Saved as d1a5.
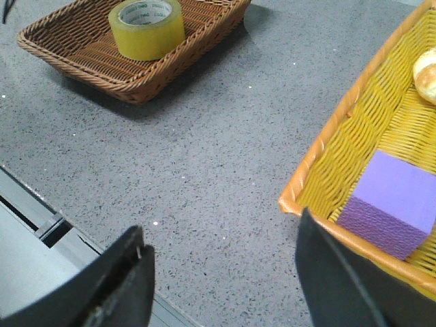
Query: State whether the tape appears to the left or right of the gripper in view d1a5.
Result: left
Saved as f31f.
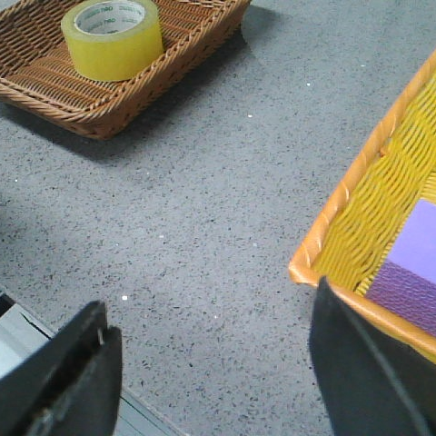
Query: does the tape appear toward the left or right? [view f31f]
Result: left
